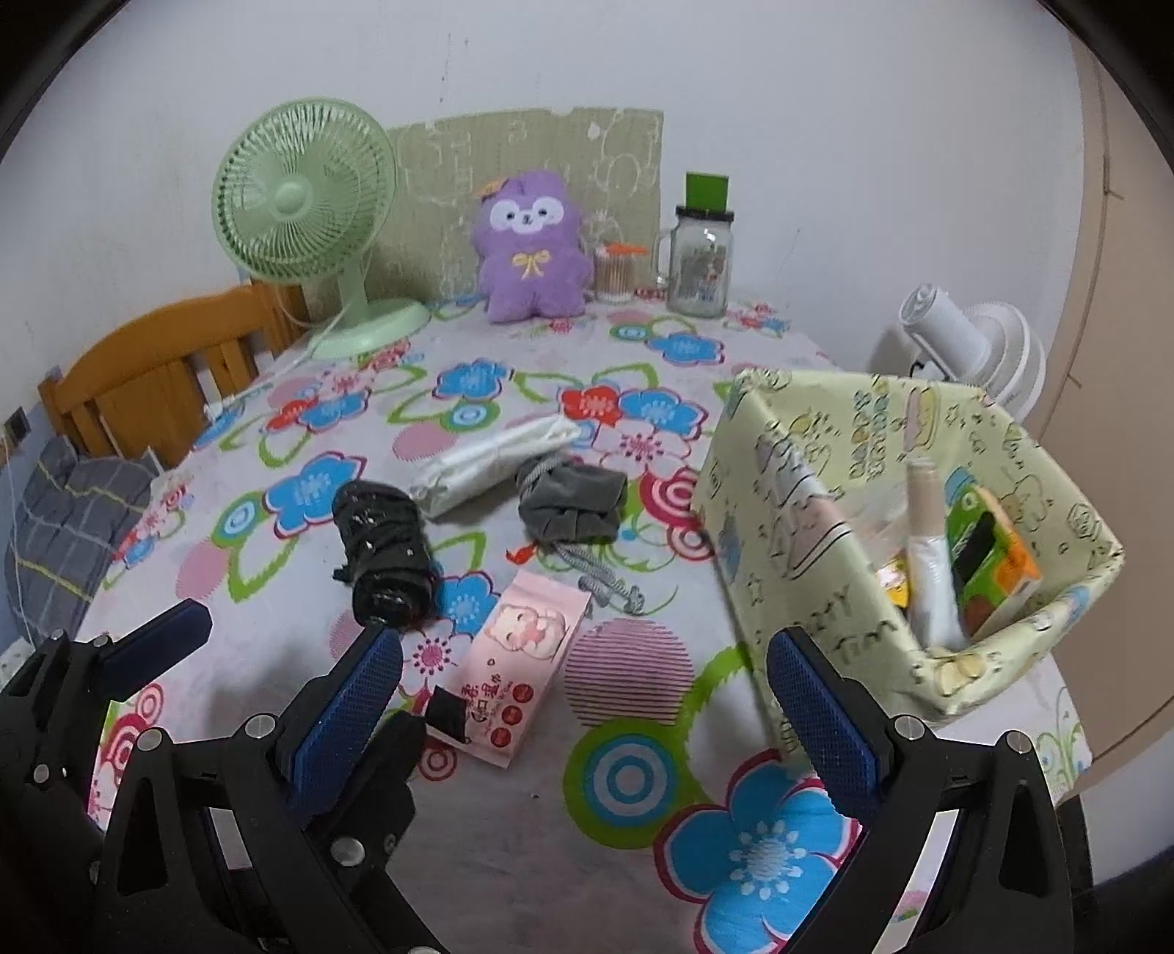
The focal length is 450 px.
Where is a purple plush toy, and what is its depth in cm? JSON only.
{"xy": [532, 246], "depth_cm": 46.4}
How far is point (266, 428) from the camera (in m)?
0.359
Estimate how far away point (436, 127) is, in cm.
43.2
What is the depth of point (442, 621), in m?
0.211
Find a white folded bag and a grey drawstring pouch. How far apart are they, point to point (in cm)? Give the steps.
White folded bag: at (492, 462), depth ≈ 22.6 cm
Grey drawstring pouch: at (576, 498), depth ≈ 22.1 cm
Offset in the image plane ≈ 4.6 cm
Depth offset = 22.6 - 22.1 = 0.5 cm
Total distance = √(offset in the image plane² + depth offset²) = √(4.6² + 0.5²) = 4.6 cm
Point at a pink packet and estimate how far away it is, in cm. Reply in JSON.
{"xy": [517, 661], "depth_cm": 18.6}
